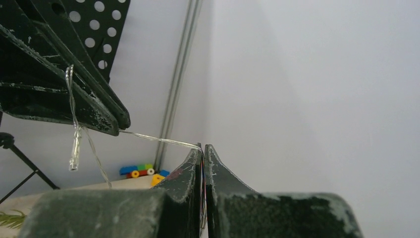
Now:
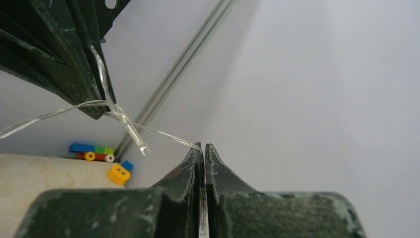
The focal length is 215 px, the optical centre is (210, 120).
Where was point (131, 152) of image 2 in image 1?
[165, 163]
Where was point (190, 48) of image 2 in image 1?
[177, 68]
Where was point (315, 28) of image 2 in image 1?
[253, 19]
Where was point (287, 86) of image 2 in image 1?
[247, 73]
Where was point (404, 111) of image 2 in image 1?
[326, 65]
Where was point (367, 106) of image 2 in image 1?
[301, 69]
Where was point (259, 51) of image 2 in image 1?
[223, 52]
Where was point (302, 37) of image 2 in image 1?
[247, 30]
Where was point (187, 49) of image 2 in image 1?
[175, 69]
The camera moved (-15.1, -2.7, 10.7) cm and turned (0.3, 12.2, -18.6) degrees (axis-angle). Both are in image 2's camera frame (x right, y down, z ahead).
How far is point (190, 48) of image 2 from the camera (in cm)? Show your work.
Match in image 1: (177, 68)
Lens distortion: small
With the camera's turn undone = (177, 68) rotated by (-0.3, -12.2, 18.6) degrees = (148, 51)
Shift in x = 148 - 190 = -42 px
Pixels from centre = 148 - 210 = -62 px
Depth = (focal length * move right - pixels from centre * move ahead) / shift = (215 * (-15.1) - (-62) * 10.7) / (-42) = (-3246.5 - (-663.4)) / (-42) = -2583.1 / (-42) = 61.5 cm
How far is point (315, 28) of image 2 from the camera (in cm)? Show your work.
Match in image 1: (253, 19)
Lens distortion: small
With the camera's turn undone = (253, 19) rotated by (-0.3, -12.2, 18.6) degrees = (236, 35)
Shift in x = 236 - 315 = -79 px
Pixels from centre = 236 - 210 = 26 px
Depth = (focal length * move right - pixels from centre * move ahead) / shift = (215 * (-15.1) - 26 * 10.7) / (-79) = (-3246.5 - 278.2) / (-79) = -3524.7 / (-79) = 44.6 cm
